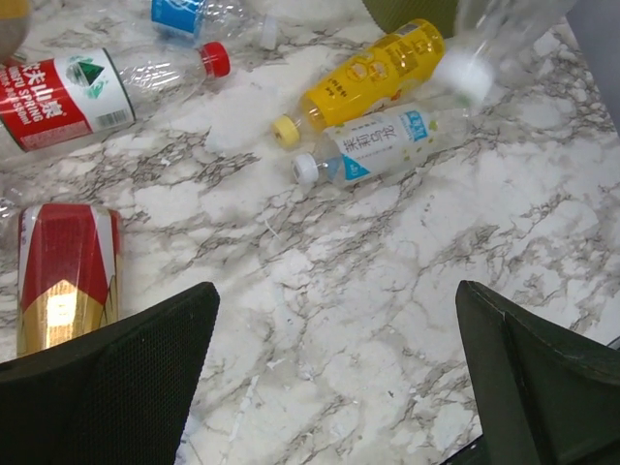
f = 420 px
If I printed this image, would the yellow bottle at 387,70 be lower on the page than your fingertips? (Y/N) N
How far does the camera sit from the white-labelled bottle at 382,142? Approximately 16.8 in
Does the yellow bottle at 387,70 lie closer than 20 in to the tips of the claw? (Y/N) Y
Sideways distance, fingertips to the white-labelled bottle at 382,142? Right by 1.4 in
